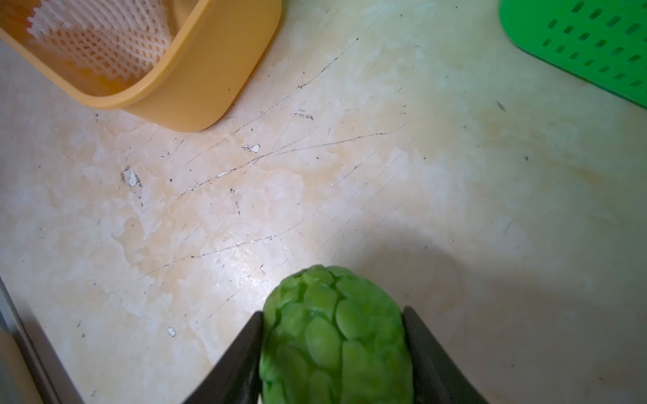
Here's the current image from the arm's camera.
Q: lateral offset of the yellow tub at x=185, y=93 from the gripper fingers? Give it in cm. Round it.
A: left by 9
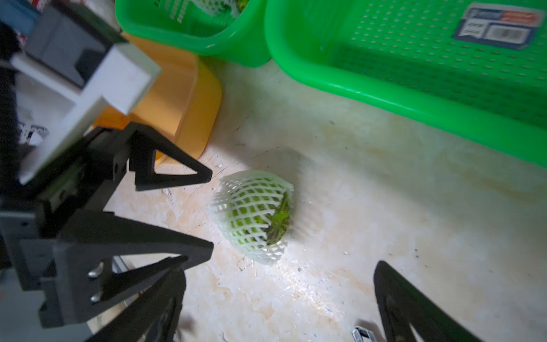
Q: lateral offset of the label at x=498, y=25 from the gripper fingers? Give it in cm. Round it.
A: right by 20
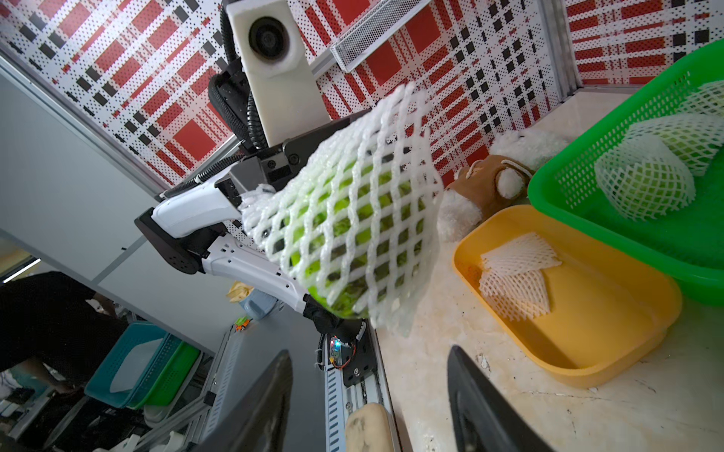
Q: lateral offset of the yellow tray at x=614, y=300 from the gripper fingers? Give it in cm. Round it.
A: right by 32
